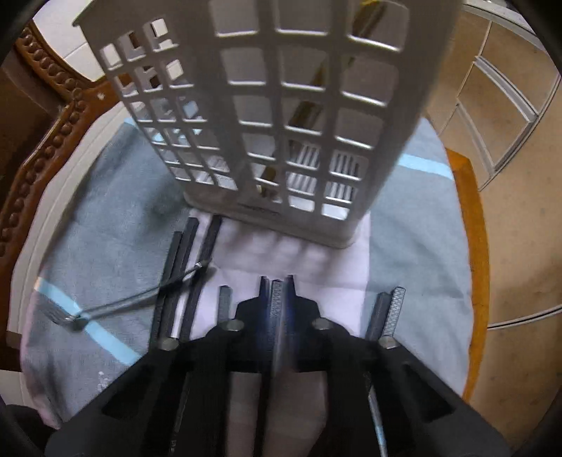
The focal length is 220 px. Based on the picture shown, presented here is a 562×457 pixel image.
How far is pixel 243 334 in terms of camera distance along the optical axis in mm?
77

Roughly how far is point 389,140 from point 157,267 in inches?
6.21

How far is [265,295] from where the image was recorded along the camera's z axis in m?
0.105

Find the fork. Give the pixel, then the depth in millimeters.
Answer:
[123,302], 127 millimeters

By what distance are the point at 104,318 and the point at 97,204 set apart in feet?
0.387

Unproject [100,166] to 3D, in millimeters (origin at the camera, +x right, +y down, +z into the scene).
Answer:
(-192, -67, 167)

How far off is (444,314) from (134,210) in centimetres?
25.7

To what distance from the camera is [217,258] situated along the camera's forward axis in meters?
0.139

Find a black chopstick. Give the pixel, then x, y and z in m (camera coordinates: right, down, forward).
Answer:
(278, 302), at (0.000, 0.041, 0.115)

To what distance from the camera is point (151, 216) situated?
0.516 feet

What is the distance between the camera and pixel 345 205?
101 mm

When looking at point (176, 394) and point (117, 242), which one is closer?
point (176, 394)

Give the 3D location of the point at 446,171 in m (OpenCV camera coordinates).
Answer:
(0.152, -0.051, 0.146)

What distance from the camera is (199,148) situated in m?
0.096

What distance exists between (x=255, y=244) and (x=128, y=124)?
20.1 cm

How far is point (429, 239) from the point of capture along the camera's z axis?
12.6cm

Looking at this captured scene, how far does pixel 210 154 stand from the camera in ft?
0.324

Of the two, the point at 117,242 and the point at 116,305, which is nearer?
the point at 116,305

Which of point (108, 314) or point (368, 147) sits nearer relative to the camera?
point (368, 147)

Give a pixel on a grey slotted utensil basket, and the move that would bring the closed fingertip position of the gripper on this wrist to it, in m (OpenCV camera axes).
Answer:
[281,123], offset (0.000, -0.073, -0.060)
